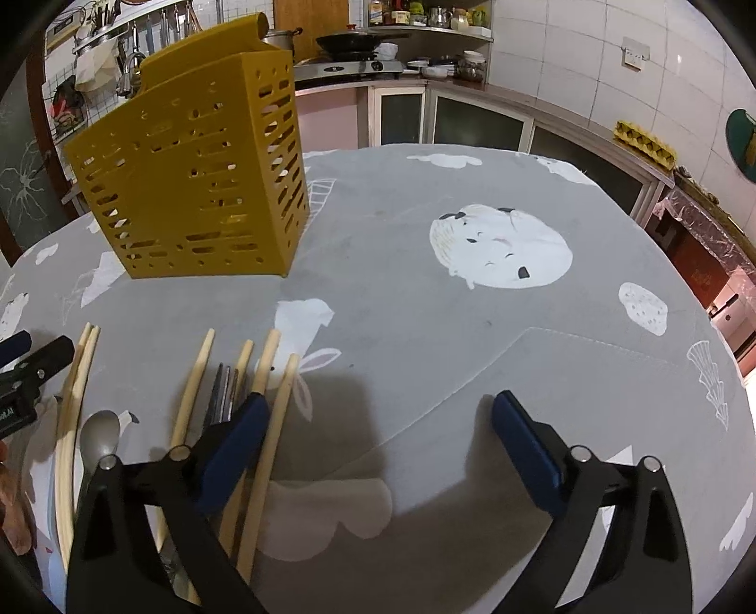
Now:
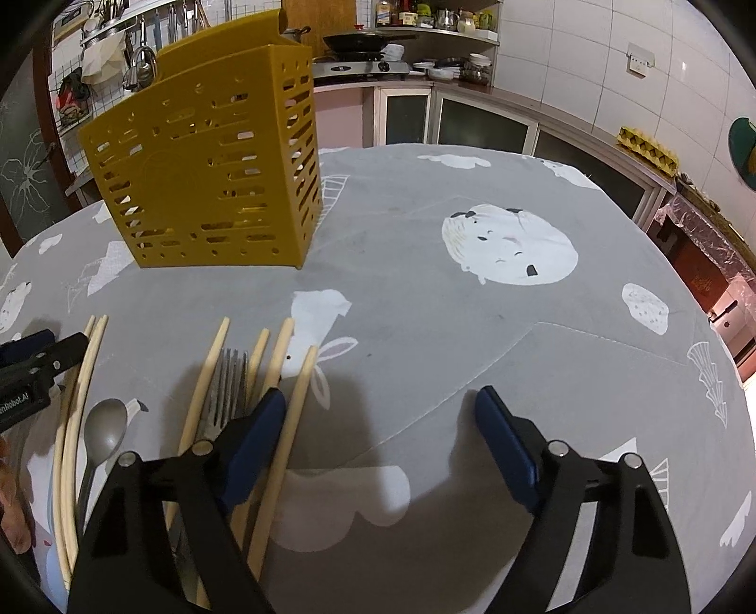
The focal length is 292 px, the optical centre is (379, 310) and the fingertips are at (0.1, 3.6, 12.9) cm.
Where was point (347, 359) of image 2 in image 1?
[330, 369]
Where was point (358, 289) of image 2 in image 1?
[342, 297]
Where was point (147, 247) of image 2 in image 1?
[136, 258]
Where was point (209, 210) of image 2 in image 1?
[193, 220]
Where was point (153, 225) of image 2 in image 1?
[141, 237]
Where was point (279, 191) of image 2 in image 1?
[260, 199]
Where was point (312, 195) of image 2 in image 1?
[297, 201]
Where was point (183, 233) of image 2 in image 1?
[170, 243]
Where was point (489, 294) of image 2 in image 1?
[478, 299]
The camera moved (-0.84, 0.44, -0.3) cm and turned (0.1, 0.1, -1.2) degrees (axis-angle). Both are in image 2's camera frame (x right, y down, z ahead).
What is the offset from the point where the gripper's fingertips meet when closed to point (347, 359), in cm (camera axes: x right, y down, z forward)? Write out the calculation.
Match in image 1: (330, 369)
Lens distortion: small
Without the rotation = (330, 369) rotated by (-0.1, -0.1, 1.2) degrees = (328, 369)
Parallax in x = 328 - 347 = -19 px
Pixels from centre = 328 - 379 = -51 px
Depth = (focal length × move right - pixels from centre × move ahead) / parallax = (292 × (-0.84) - (-51) × (-0.3)) / (-19) = (-245.28 - 15.3) / (-19) = -260.58 / (-19) = 13.7 cm
Right of the camera = (x - centre x) × depth / focal length = (347 - 379) × 13.7 / 292 = -1.5 cm
Down from the camera = (y - centre y) × depth / focal length = (359 - 310) × 13.7 / 292 = 2.3 cm
From the fingertips = (right, down, depth) - fingertips = (-1.5, 2.3, 13.7) - (0.1, 3.6, 12.9) = (-1.6, -1.3, 0.8) cm
Would the fingertips close on that exact spot? maybe
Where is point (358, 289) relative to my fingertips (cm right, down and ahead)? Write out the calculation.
Match in image 1: (342, 297)
Lens distortion: small
Without the rotation = (342, 297) rotated by (-0.1, -0.1, 1.2) degrees = (342, 297)
Parallax in x = 342 - 358 = -16 px
Pixels from centre = 342 - 379 = -37 px
Depth = (focal length × move right - pixels from centre × move ahead) / parallax = (292 × (-0.84) - (-37) × (-0.3)) / (-16) = (-245.28 - 11.1) / (-16) = -256.38 / (-16) = 16.0 cm
Right of the camera = (x - centre x) × depth / focal length = (358 - 379) × 16.0 / 292 = -1.2 cm
Down from the camera = (y - centre y) × depth / focal length = (289 - 310) × 16.0 / 292 = -1.2 cm
From the fingertips = (right, down, depth) - fingertips = (-1.2, -1.2, 16.0) - (0.1, 3.6, 12.9) = (-1.3, -4.8, 3.1) cm
Would the fingertips close on that exact spot? no
